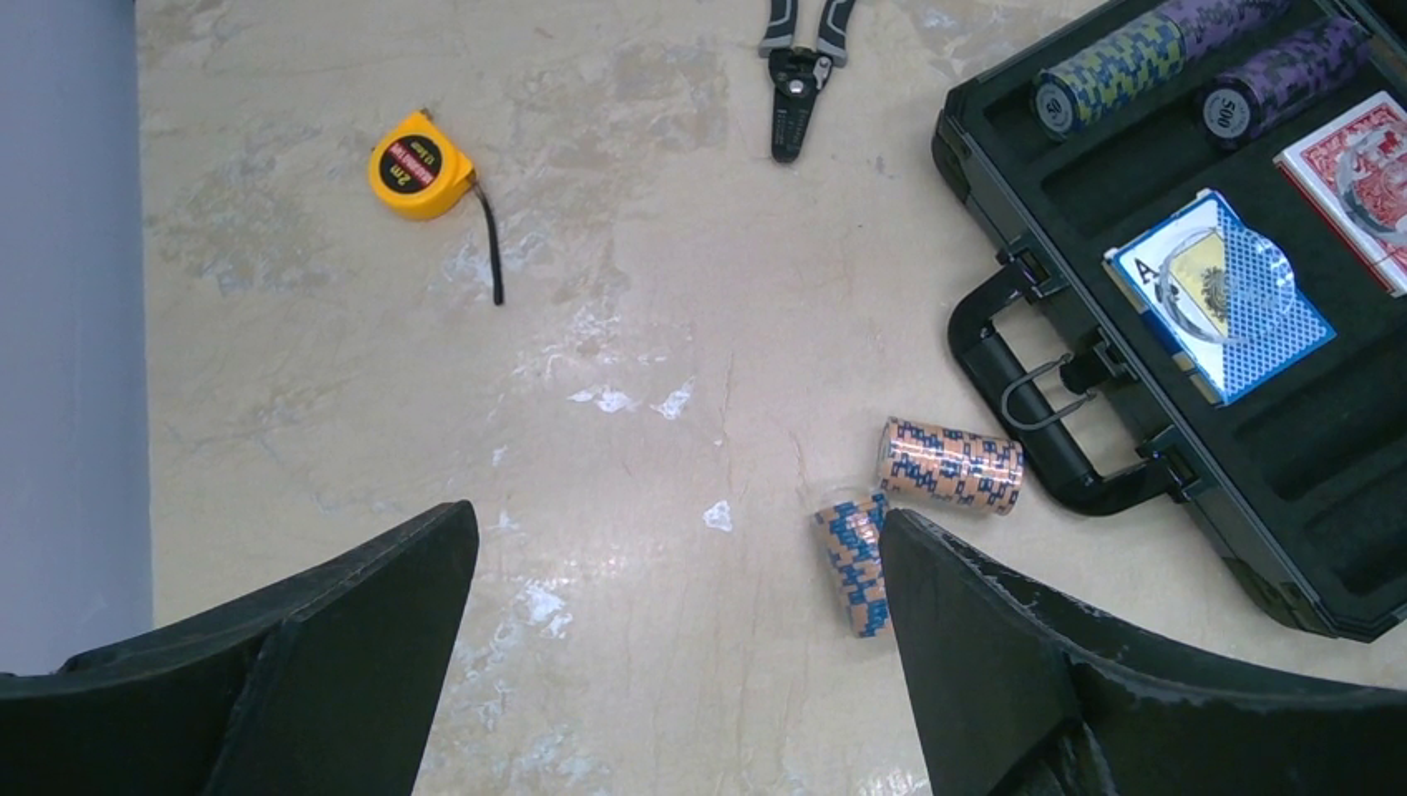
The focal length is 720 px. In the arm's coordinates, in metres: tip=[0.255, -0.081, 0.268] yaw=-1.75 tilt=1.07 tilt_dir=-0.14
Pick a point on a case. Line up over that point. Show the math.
Case: pixel (1281, 465)
Going straight down, the gripper lands at: (734, 553)
Error right in the picture ≈ 0.279 m
Error up in the picture ≈ 0.041 m
Picture right, in the arm's axes = (cos(yaw), sin(yaw)) = (cos(-1.75), sin(-1.75)) = (-0.178, -0.984)
Picture up, in the arm's axes = (-sin(yaw), cos(yaw)) = (0.984, -0.178)
Move = error right * picture right + error up * picture up = 0.279 * (-0.178, -0.984) + 0.041 * (0.984, -0.178) = (-0.009, -0.282) m
New position = tip + move = (0.255, -0.081) + (-0.009, -0.282) = (0.246, -0.363) m
Distance to move = sqrt((-0.009)^2 + (-0.282)^2) = 0.282 m
Lined up before the move (within 0.02 m)? 0.282 >= 0.02, so no
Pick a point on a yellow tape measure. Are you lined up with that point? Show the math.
Yellow tape measure: pixel (422, 178)
Going straight down, the gripper lands at: (734, 553)
Error right in the picture ≈ -0.190 m
Error up in the picture ≈ 0.223 m
Picture right, in the arm's axes = (cos(yaw), sin(yaw)) = (cos(-1.75), sin(-1.75)) = (-0.178, -0.984)
Picture up, in the arm's axes = (-sin(yaw), cos(yaw)) = (0.984, -0.178)
Move = error right * picture right + error up * picture up = -0.190 * (-0.178, -0.984) + 0.223 * (0.984, -0.178) = (0.253, 0.147) m
New position = tip + move = (0.255, -0.081) + (0.253, 0.147) = (0.508, 0.066) m
Distance to move = sqrt(0.253^2 + 0.147^2) = 0.293 m
Lined up (within 0.02 m)? 0.293 >= 0.02, so no
